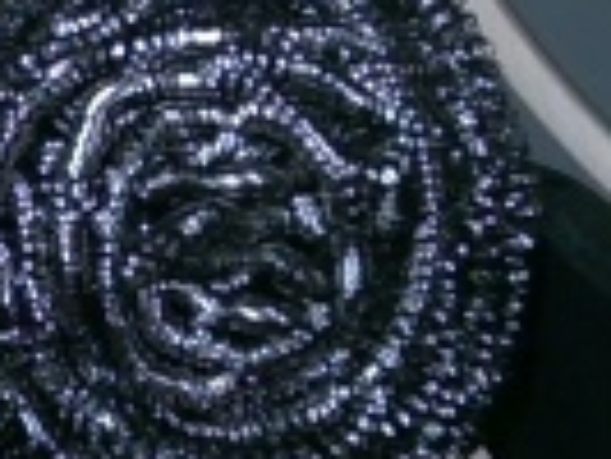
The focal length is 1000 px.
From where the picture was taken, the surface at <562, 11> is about 7.4 inches away.
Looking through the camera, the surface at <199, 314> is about 2.6 inches away.
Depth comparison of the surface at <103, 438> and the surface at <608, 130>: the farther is the surface at <608, 130>.
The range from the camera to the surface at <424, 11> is 2.7 inches.
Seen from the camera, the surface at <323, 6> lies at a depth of 2.6 inches.
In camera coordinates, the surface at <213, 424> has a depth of 2.6 inches.
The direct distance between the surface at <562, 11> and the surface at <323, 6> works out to 5.1 inches.
